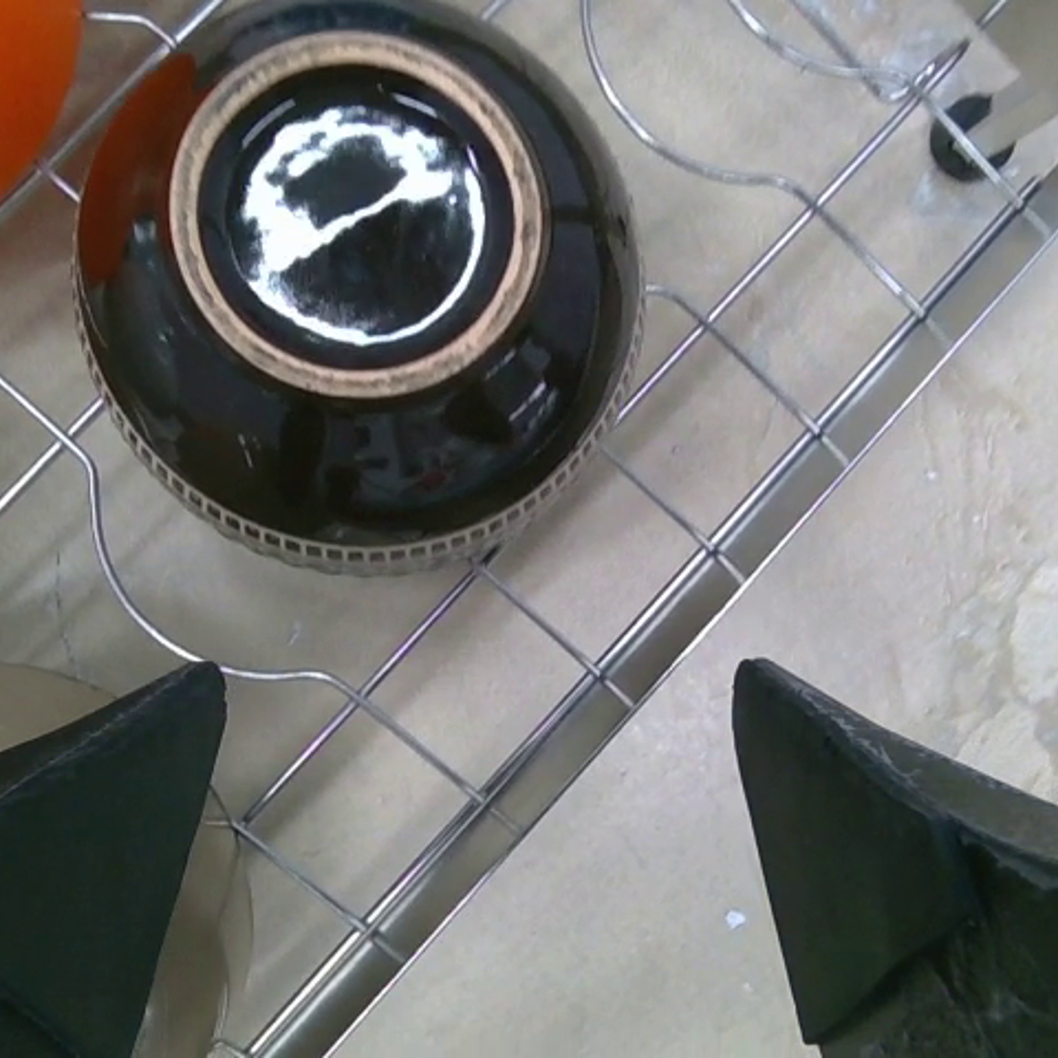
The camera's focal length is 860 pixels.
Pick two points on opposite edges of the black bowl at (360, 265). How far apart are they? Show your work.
Physical span: about 9.5 cm
Edge pixels: (76, 286), (640, 286)
Span in pixels = 640 - 76 = 564 px
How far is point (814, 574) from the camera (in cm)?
25.2
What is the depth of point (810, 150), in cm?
24.7
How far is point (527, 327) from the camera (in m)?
0.13
